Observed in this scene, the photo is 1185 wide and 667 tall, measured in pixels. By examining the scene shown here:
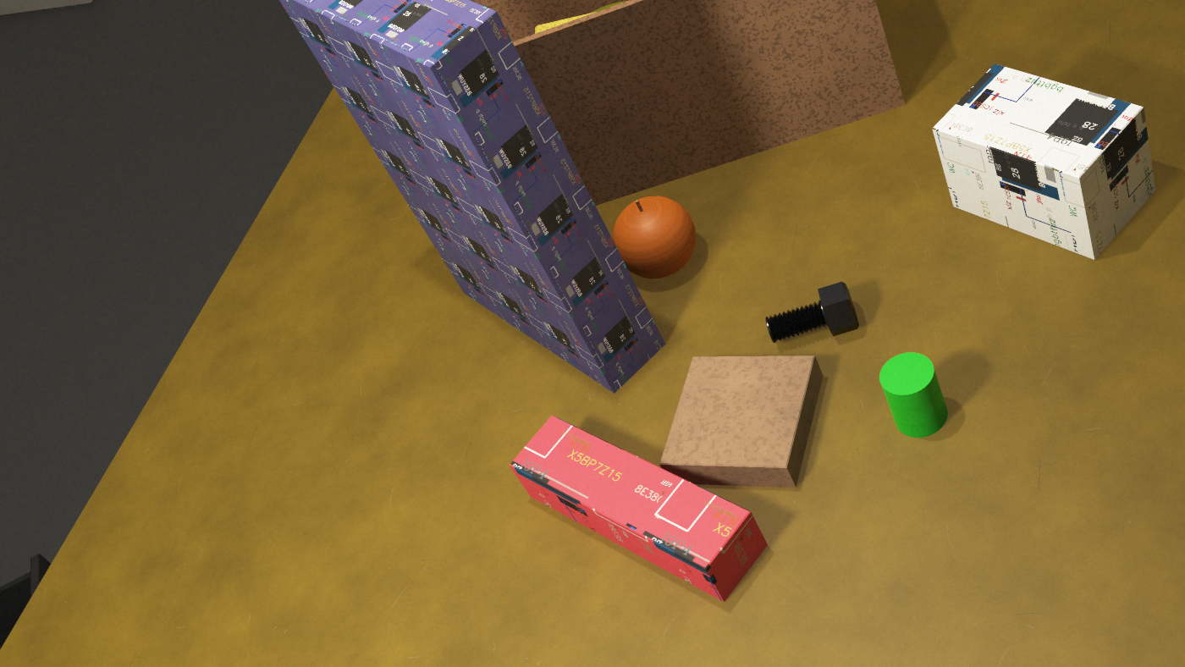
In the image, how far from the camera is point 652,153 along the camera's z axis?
1185mm

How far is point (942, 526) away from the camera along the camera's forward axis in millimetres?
903

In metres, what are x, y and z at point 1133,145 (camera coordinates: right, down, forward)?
(0.354, -0.123, 0.971)

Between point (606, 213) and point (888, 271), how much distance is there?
0.843ft

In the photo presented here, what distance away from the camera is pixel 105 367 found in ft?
8.272

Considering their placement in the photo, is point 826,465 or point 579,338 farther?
point 579,338

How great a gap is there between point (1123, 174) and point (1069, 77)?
0.546 ft

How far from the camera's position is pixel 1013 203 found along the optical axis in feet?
3.328

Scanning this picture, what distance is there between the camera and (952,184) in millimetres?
1053

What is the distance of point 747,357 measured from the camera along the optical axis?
3.340ft

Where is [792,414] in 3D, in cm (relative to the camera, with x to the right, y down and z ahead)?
(13.1, 5.3, 97.1)

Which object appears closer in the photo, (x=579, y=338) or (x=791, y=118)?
(x=579, y=338)

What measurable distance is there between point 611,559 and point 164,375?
502mm

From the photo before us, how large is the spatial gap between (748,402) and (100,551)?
21.05 inches

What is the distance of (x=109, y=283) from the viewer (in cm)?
268.6

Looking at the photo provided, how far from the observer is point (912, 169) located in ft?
3.655

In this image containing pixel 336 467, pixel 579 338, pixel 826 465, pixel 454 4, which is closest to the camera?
pixel 454 4
